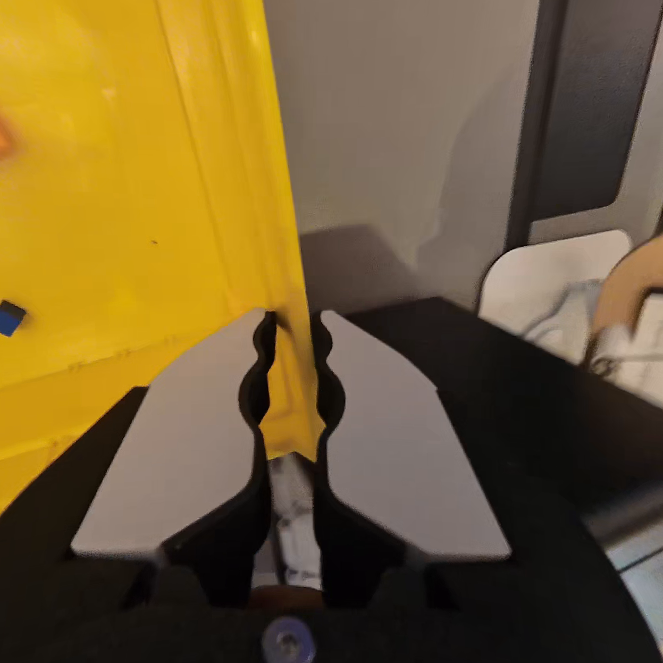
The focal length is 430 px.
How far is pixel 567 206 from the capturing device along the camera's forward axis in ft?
1.262

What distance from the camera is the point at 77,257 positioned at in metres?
0.182

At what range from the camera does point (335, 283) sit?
31.7cm

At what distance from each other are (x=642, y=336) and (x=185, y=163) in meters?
0.256

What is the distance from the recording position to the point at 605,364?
10.15 inches

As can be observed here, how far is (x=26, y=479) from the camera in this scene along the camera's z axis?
14.4cm

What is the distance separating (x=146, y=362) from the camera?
0.196 meters

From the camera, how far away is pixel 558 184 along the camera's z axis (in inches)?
14.61

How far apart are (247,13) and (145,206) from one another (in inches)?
4.41

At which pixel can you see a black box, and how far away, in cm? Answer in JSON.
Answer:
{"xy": [529, 391], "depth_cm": 22.4}

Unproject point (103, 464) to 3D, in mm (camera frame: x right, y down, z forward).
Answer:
(-41, 24, 71)

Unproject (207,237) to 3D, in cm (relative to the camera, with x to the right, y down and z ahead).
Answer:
(-5.9, -4.3, 19.7)

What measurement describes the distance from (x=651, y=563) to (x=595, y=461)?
46 millimetres

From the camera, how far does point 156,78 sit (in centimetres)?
16.7

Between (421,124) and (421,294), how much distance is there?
0.123m
